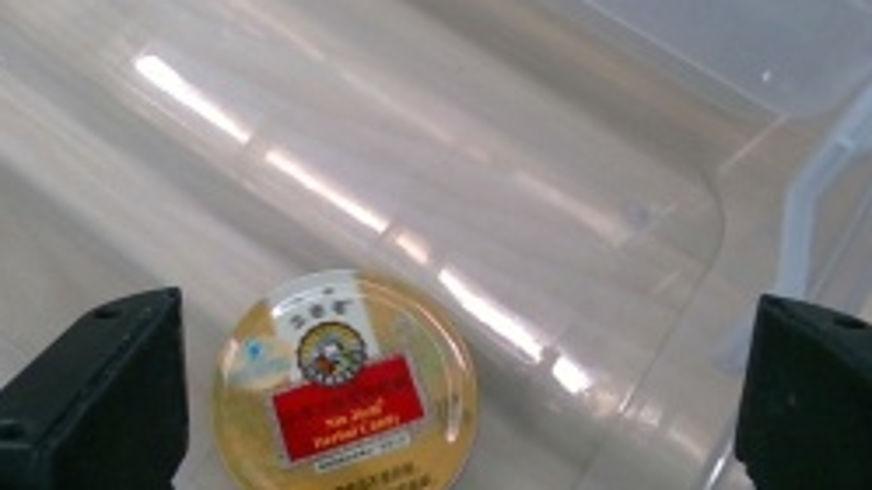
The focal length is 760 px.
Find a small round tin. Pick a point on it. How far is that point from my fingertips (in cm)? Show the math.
Where the fingertips would meet: at (447, 320), depth ≈ 11.2 cm
Small round tin: at (341, 404), depth ≈ 19.7 cm
Ahead = object depth - fingertip depth = 19.7 - 11.2 = 8.5 cm
Right of the fingertips ≈ -2.1 cm
Down from the fingertips ≈ 2.7 cm
Distance = sqrt(ahead^2 + right^2 + down^2) = sqrt(8.5^2 + (-2.1)^2 + 2.7^2) = 9.2 cm
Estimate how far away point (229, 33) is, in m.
0.27
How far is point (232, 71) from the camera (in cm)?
26.1
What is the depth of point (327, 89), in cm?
25.9
